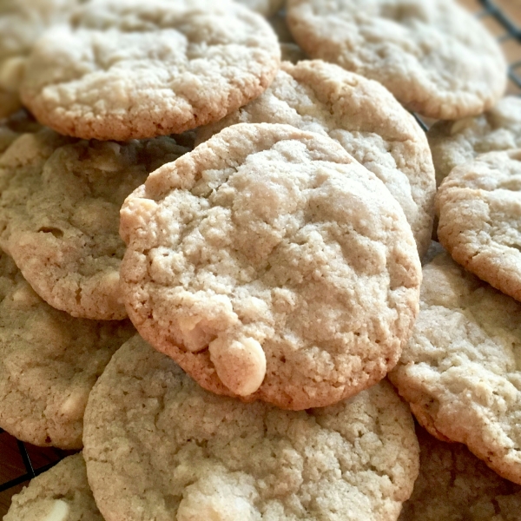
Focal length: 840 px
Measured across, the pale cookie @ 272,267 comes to 71mm.
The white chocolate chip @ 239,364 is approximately 11mm in width.
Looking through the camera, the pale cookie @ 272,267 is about 192mm away.
